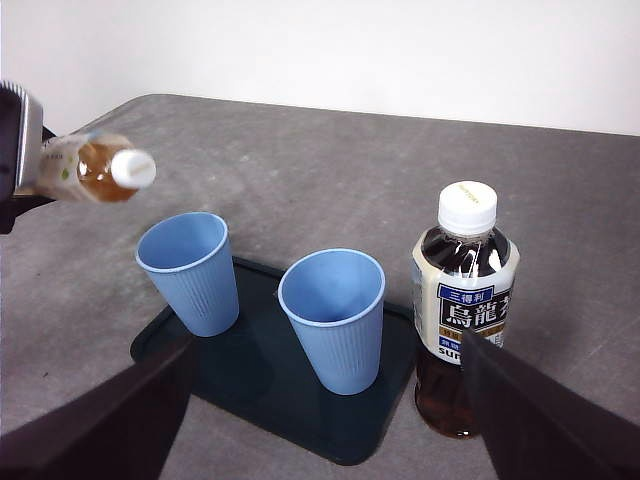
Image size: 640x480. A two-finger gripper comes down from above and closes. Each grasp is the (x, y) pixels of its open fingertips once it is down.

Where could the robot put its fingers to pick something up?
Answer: [[280, 319], [390, 297]]

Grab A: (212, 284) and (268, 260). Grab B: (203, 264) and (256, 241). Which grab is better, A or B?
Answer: B

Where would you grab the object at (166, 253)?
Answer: [[142, 280], [230, 237]]

